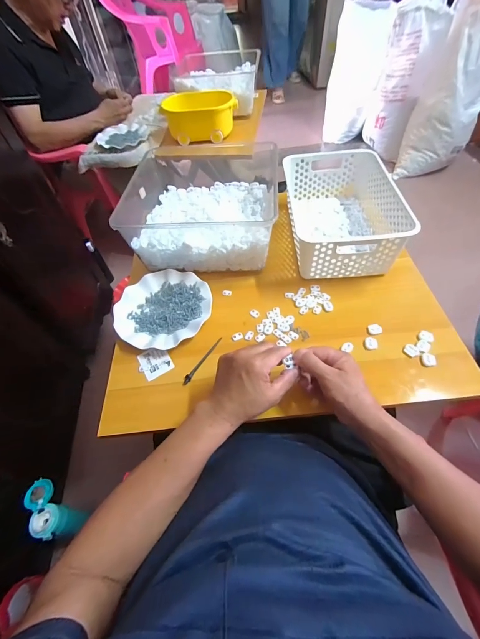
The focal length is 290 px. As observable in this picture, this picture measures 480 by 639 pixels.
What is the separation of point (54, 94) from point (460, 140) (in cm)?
182.9

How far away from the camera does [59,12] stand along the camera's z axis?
97.5 centimetres

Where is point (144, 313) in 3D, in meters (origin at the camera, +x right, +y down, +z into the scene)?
(-0.186, -0.012, 0.571)

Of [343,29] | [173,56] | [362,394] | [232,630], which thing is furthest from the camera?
[173,56]

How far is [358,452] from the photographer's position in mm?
448

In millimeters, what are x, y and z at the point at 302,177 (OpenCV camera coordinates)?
(149, -341, 705)

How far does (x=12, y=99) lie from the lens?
1.007 m

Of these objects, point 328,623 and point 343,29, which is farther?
point 343,29

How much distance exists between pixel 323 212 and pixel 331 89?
5.716 feet

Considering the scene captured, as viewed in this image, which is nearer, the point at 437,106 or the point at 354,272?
the point at 354,272

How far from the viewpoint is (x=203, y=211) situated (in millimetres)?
653

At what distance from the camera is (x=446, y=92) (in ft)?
4.583

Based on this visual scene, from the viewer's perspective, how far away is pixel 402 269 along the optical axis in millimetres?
581

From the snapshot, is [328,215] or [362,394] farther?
[328,215]

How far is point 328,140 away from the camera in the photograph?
6.545ft

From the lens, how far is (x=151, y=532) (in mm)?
329

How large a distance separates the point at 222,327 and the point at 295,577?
371 mm

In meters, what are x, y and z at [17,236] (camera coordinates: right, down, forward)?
(-0.568, -0.212, 0.751)

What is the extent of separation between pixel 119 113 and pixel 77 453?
4.015ft

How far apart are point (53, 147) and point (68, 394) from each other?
0.951 meters

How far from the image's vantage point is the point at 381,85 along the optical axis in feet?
5.257

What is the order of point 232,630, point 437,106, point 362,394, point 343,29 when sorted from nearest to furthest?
point 232,630 < point 362,394 < point 437,106 < point 343,29

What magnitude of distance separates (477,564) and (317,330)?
0.341 metres
